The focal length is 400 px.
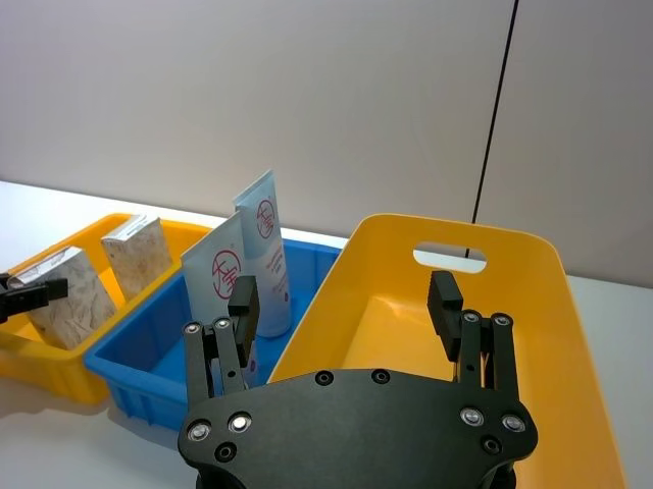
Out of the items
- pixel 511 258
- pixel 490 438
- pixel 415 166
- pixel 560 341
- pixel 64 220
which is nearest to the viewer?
pixel 490 438

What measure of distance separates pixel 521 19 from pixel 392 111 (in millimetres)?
164

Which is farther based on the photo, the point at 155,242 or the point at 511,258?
the point at 155,242

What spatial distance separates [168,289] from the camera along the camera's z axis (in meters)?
0.405

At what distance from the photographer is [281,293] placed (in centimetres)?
42.0

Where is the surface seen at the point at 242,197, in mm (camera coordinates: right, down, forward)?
(-74, -40, 347)

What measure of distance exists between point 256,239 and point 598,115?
38.8 centimetres

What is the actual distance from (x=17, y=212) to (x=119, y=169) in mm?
193

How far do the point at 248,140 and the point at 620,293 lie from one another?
0.540 meters

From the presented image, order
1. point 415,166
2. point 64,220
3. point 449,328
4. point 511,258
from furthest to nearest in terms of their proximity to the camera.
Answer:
point 64,220 > point 415,166 > point 511,258 > point 449,328

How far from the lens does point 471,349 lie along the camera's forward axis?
0.478ft

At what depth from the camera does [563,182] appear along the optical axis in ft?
1.567

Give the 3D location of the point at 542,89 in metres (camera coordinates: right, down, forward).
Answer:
(0.233, -0.168, 0.433)

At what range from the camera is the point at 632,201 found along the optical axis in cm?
46.5

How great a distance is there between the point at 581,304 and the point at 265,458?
50.1cm

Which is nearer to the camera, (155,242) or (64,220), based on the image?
(155,242)

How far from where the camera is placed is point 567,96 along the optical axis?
429 mm

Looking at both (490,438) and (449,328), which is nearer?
(490,438)

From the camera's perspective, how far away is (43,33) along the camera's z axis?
60.8 cm

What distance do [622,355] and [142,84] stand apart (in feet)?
2.340

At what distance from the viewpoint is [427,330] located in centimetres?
44.5

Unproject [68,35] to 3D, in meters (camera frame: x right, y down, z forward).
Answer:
(-0.389, -0.312, 0.595)

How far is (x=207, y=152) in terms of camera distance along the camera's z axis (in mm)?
628
